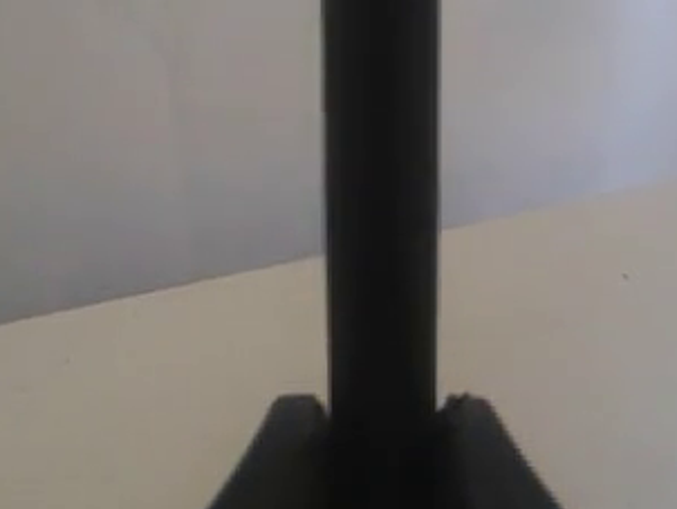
Q1. How far apart are the spot at pixel (36, 119) and the spot at pixel (350, 45) in real space, point to point? Measure in centimetres. No need to be exact.
A1. 45cm

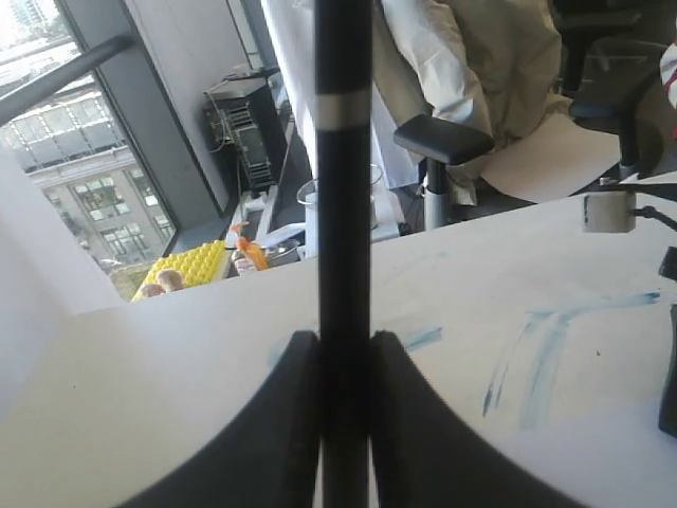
Q2. How far apart are the spot at pixel (182, 247) and the spot at pixel (217, 199) in real space, point to point? Measure in centimetres. No need to be exact.
A2. 28cm

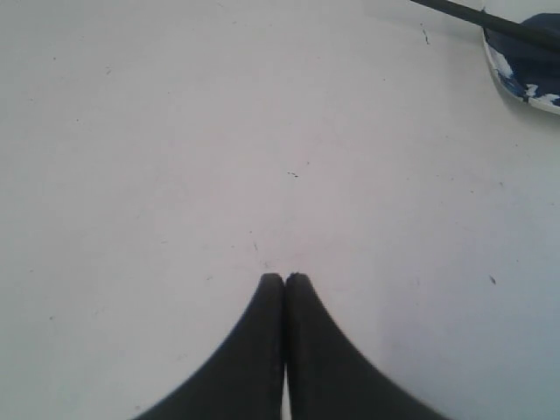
Q3. How far apart are the spot at pixel (470, 82) and the spot at pixel (118, 65) in real space, point to point? Measure in centimetres. No need to be exact.
A3. 35cm

